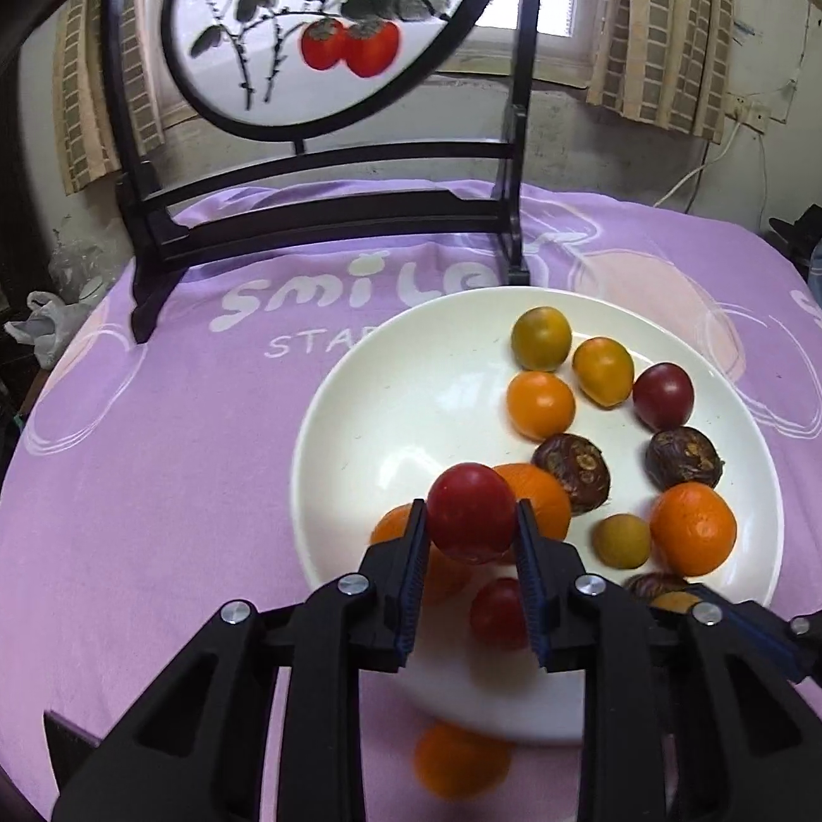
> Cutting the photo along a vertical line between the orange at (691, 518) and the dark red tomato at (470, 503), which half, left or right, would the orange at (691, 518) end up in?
Right.
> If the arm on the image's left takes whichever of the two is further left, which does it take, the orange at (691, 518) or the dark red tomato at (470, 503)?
The dark red tomato.
